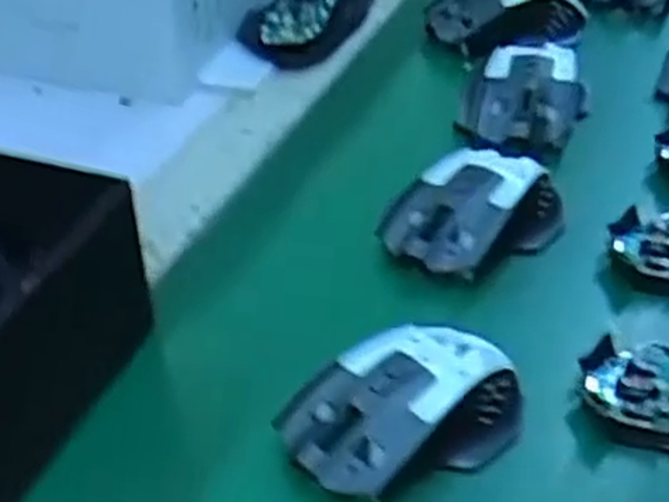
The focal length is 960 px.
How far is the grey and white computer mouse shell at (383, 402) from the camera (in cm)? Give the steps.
Endpoints: (283, 444), (515, 367)
Real span ≈ 10.4 cm
Span in pixels = √((515 − 283)² + (444 − 367)²) = 244 px
Distance = focal length × real span ÷ span in pixels = 960 × 10.4 ÷ 244 = 40.9 cm
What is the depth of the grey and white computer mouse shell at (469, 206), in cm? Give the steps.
Endpoints: (378, 225), (564, 225)
Real span ≈ 9.9 cm
Span in pixels = 564 − 378 = 186 px
Distance = focal length × real span ÷ span in pixels = 960 × 9.9 ÷ 186 = 51.1 cm
